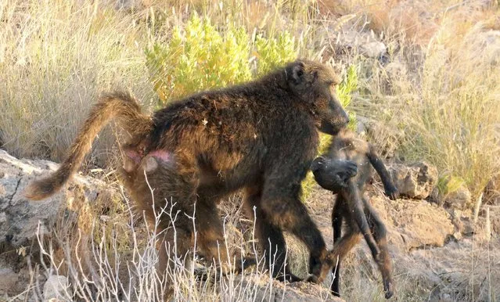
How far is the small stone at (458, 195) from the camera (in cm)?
1579.7
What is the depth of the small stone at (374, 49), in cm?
2073.4
